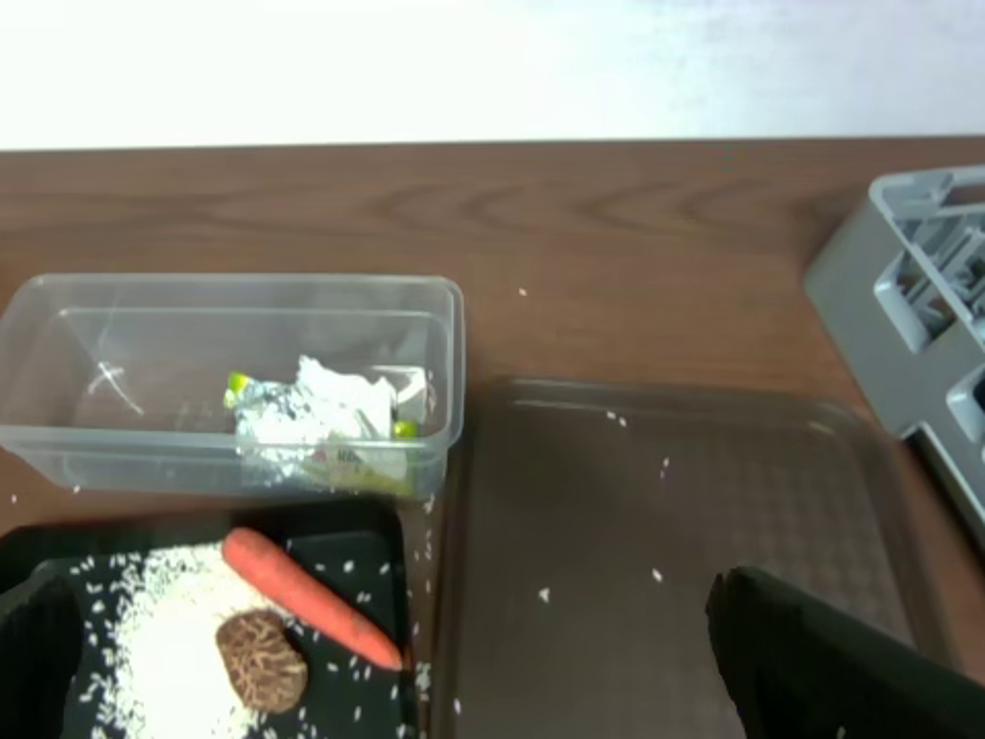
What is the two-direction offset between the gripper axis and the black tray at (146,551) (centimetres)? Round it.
To center the black tray at (146,551) on the tool axis, the gripper moves 17 centimetres to the left and 24 centimetres down.
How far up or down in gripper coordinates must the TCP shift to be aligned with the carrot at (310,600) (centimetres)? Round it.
The TCP, moving up or down in gripper coordinates to center on the carrot at (310,600), needs to go 24 centimetres down.
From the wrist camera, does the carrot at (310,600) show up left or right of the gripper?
With the gripper as reference, the carrot at (310,600) sits to the left.
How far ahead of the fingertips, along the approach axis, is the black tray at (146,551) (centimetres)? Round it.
Depth-wise, along the approach, the black tray at (146,551) lies in front of the fingers by 28 centimetres.
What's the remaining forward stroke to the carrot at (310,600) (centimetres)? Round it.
Along the gripper's pointing direction, the carrot at (310,600) lies ahead of the fingertips by 24 centimetres.
